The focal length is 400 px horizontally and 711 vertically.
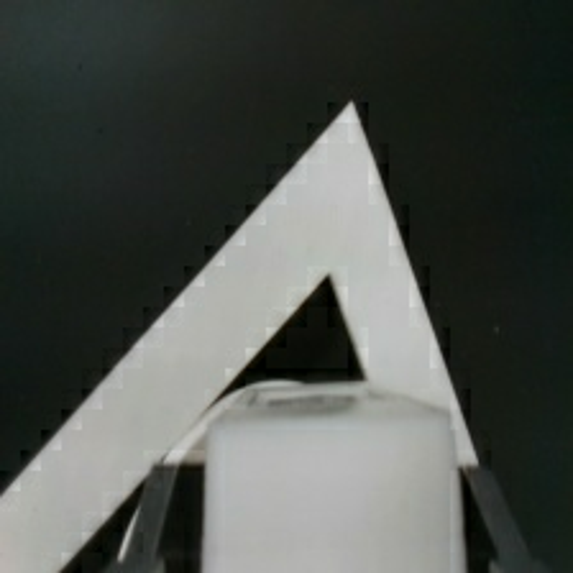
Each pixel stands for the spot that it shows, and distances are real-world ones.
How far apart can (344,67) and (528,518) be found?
11.6cm

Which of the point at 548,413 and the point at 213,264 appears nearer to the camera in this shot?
the point at 213,264

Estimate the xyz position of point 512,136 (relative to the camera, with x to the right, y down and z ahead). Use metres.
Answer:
(0.080, -0.029, 0.145)

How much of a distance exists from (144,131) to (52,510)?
0.248 feet

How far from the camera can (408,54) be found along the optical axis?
0.14 m

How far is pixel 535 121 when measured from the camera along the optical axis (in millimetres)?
145

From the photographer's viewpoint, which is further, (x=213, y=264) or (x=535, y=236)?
(x=535, y=236)

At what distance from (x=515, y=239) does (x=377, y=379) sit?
0.07 metres

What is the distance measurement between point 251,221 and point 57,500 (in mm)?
75

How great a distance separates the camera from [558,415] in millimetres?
150

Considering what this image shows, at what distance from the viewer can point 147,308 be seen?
0.15m

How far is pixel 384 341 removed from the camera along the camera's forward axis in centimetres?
11.9

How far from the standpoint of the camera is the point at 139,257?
0.484 feet

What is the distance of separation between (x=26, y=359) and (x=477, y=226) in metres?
0.17

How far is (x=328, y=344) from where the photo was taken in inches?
5.82

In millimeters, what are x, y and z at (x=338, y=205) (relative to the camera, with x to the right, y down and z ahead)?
(14, -12, 117)

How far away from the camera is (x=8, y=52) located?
145 millimetres

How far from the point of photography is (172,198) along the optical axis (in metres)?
0.15

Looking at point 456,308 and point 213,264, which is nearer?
point 213,264

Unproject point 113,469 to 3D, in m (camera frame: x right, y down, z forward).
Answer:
(-0.053, 0.031, 0.121)

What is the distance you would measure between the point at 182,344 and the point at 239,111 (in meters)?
0.05
